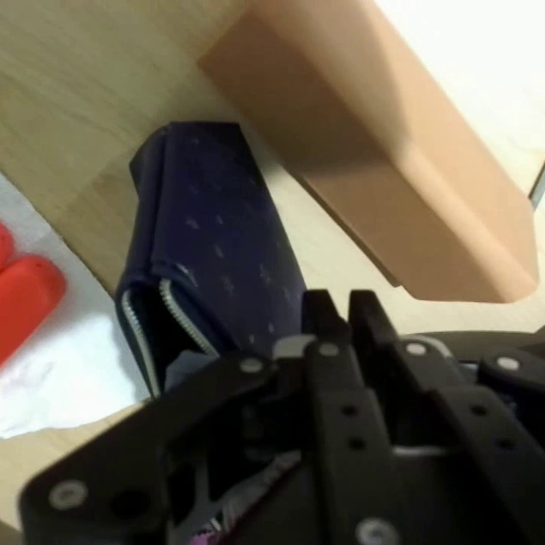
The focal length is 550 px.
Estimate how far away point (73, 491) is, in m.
0.086
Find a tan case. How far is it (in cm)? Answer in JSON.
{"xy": [312, 63], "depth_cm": 19.3}
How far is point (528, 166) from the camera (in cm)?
27.0
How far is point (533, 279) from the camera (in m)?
0.229
